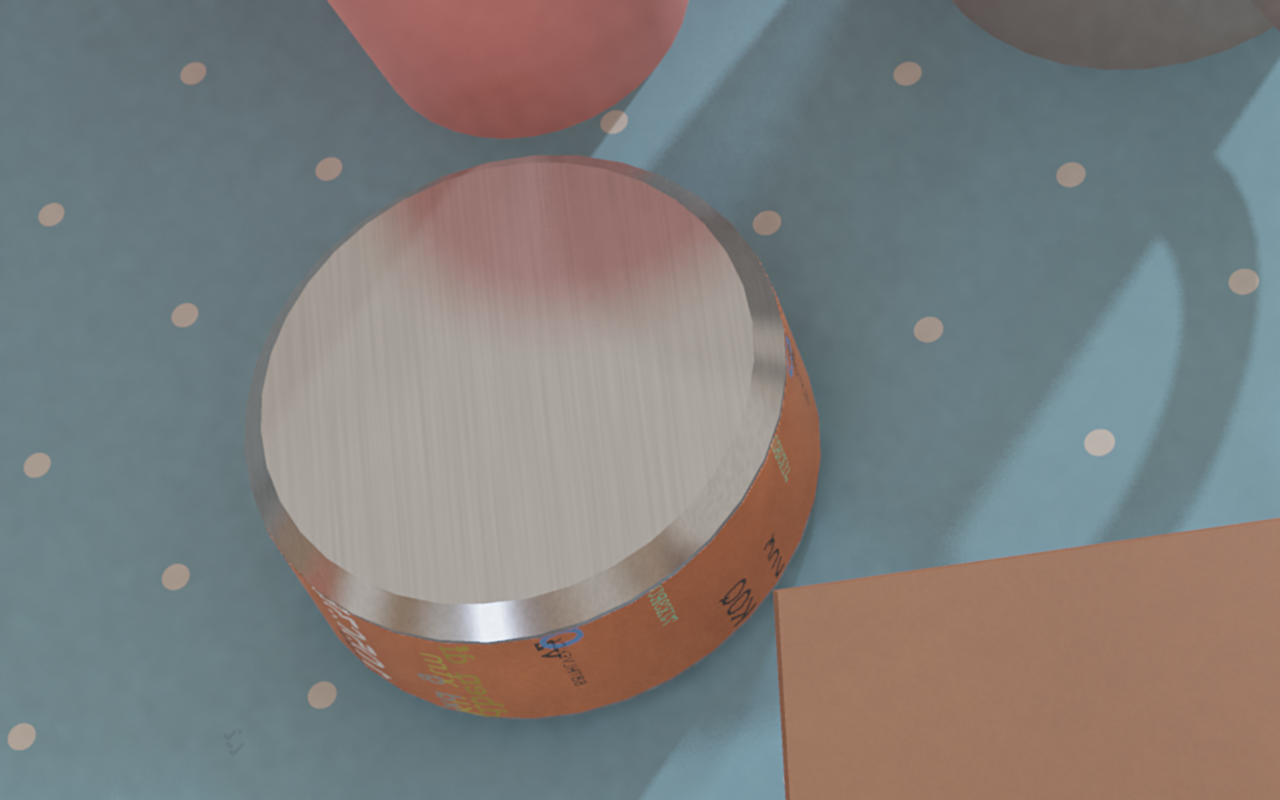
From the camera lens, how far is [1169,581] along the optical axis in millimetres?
527

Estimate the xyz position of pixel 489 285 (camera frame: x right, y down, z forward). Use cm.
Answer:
(-2.3, -1.8, 59.5)

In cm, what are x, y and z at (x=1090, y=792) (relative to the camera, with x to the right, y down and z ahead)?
(6.0, 5.2, 51.5)

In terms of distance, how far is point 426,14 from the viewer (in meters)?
0.614

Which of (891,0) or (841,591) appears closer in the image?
(841,591)

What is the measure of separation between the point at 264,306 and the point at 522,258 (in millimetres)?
68

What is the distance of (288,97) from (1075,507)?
6.40 inches

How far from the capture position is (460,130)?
2.145ft

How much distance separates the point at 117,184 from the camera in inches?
26.25

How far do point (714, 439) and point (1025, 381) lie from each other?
0.060 m

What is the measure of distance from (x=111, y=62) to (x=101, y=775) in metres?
0.138

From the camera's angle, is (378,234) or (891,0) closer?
(378,234)

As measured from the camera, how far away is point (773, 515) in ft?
1.909

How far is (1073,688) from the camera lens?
1.715 ft

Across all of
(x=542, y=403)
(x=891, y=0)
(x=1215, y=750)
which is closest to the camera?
(x=1215, y=750)

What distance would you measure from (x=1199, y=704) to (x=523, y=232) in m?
0.140

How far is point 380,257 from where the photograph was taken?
602 mm

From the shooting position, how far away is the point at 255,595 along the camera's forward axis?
618mm

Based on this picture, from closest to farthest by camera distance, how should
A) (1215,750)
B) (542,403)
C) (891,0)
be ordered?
(1215,750) → (542,403) → (891,0)

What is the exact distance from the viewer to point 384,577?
573mm

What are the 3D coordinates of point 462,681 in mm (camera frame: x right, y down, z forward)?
(-27, 42, 582)

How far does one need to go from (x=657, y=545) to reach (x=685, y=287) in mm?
43
